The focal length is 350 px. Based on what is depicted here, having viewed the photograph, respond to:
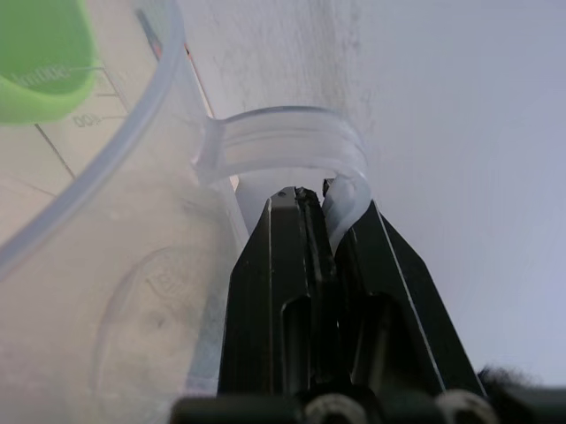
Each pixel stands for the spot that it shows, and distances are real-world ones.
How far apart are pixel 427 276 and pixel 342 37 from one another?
22.30 inches

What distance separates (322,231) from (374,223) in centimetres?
1.0

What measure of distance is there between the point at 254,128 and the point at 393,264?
39 mm

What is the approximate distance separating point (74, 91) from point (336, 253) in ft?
0.60

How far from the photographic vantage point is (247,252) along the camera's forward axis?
0.07 metres

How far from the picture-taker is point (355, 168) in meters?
0.07

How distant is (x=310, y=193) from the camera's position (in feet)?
0.26

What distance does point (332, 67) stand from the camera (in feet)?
1.89

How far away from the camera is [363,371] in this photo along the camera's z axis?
65mm

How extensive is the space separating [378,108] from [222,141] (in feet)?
1.88

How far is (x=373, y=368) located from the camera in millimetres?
64

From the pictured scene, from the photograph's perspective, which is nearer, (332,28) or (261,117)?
(261,117)

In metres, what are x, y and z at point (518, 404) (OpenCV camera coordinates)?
(0.036, 0.030, 0.052)

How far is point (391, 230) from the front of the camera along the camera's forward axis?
6.8 cm

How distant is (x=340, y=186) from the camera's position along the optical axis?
2.82 inches

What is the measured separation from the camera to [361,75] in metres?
0.57

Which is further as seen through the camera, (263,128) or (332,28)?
(332,28)

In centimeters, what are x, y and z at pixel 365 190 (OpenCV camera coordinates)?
(1.6, -0.4, 6.9)

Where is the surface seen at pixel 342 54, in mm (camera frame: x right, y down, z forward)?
(98, -253, 563)
